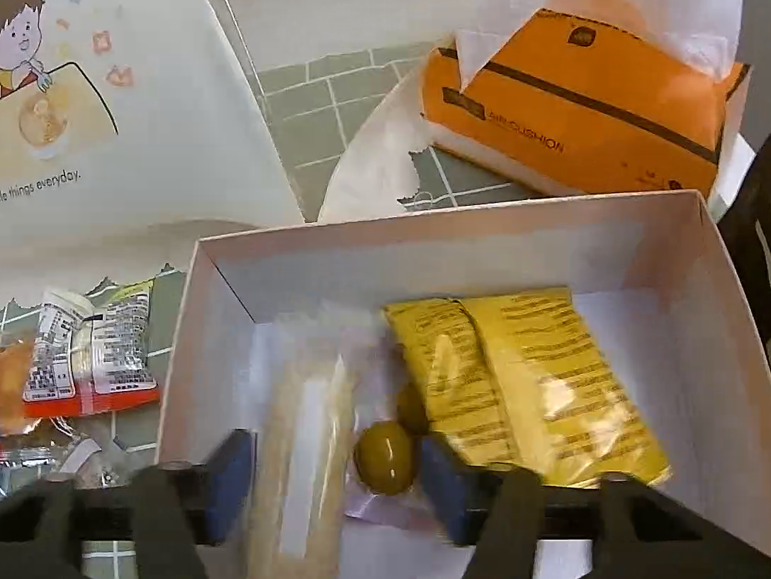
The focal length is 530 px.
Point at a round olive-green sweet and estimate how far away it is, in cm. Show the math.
Position in the image: (384, 459)
Edges: (385, 421), (385, 495)
Size in the image = 495 − 421 = 74 px
Physical size ≈ 2.6 cm
Distance from the camera = focal length × physical size ÷ size in the image = 530 × 2.6 ÷ 74 = 18.6 cm
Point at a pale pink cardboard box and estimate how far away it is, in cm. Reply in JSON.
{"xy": [748, 336], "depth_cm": 13.2}
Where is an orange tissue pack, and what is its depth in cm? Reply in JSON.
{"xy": [584, 122], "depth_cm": 19.3}
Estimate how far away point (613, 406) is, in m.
0.16
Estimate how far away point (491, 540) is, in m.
0.07
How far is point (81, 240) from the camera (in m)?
0.28
